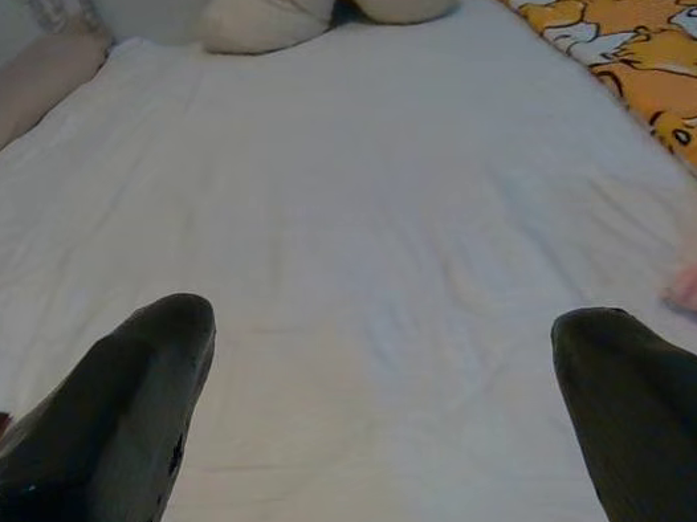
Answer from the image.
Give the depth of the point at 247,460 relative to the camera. 0.31 meters
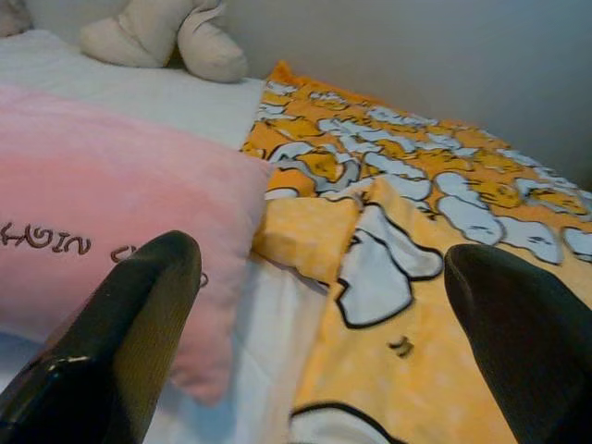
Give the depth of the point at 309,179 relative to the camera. 0.60 meters
